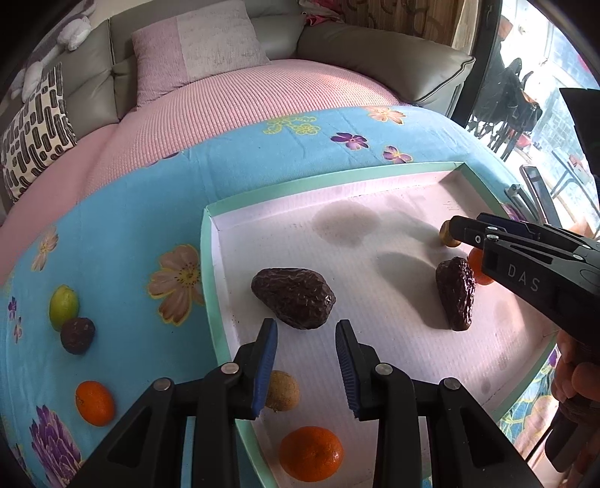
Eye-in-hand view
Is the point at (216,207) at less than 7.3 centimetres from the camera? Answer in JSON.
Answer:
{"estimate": false}
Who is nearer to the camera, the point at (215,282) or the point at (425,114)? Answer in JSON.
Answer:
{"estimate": "point at (215,282)"}
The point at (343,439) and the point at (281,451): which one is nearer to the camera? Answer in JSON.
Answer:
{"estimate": "point at (281,451)"}
